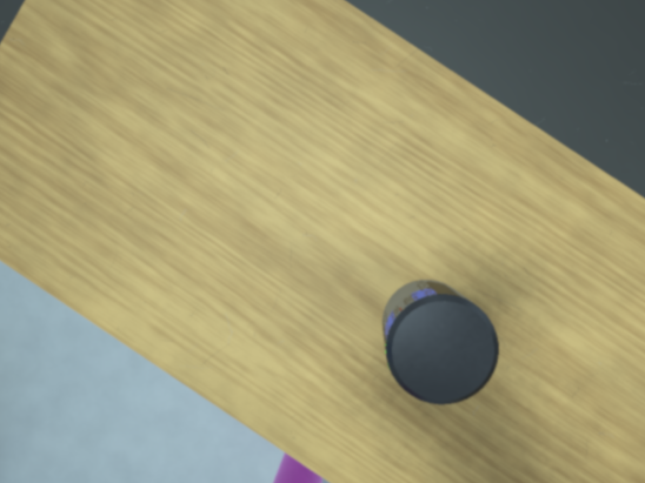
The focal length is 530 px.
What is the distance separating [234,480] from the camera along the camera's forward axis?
133.2cm

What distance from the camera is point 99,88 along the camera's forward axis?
1.539 ft

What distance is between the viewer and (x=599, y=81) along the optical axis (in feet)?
1.422

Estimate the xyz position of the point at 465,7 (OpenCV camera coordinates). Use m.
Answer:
(0.118, -0.192, 0.442)

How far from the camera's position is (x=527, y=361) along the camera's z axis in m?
0.441

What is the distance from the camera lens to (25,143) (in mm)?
476

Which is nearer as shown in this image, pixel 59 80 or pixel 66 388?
pixel 59 80

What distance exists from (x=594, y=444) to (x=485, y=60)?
1.109ft

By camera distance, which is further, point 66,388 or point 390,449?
point 66,388

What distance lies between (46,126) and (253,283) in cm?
22.7

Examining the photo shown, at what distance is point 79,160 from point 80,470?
1.194 m

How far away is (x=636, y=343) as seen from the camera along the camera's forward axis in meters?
0.433

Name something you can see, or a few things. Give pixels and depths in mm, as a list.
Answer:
- can (438,342): 339 mm

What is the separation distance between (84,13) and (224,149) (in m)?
0.167

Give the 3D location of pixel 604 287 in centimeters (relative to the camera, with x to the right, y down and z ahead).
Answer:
(23.6, 3.9, 43.4)

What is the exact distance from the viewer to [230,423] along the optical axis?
1330 millimetres

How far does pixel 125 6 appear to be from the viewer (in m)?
0.465
